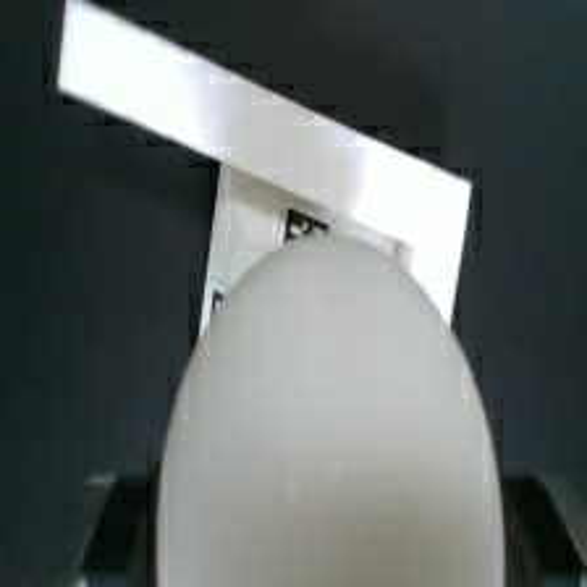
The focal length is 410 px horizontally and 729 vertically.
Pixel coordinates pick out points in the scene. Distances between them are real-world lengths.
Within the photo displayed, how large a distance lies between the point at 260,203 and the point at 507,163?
122 millimetres

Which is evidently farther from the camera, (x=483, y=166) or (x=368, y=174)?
(x=483, y=166)

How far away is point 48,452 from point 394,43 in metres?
0.202

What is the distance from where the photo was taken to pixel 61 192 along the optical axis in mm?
196

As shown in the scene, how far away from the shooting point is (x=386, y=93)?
199 mm

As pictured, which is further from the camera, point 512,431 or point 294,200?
point 512,431

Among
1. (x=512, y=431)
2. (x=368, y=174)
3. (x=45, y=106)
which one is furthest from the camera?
(x=512, y=431)

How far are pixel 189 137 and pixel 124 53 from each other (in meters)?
0.030

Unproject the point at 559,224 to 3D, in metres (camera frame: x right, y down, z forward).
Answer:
(0.131, -0.018, 0.207)

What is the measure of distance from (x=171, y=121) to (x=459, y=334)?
0.147m

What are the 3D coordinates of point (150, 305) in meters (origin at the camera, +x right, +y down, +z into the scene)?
(-0.071, 0.004, 0.201)

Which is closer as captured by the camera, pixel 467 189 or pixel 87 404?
pixel 467 189

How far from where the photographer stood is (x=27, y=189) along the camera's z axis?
0.640 ft

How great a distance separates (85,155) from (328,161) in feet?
0.379

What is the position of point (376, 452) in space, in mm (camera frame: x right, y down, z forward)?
(12, 15, 66)

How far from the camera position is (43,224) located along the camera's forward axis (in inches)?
7.73

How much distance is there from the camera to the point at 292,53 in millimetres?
196

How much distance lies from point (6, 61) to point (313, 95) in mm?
142

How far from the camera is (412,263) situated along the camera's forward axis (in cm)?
17.8

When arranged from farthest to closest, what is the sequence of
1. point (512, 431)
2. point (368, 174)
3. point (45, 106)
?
point (512, 431)
point (45, 106)
point (368, 174)

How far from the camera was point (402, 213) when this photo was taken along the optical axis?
175mm

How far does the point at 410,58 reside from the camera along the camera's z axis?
19.9cm

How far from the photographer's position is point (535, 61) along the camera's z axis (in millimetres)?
202
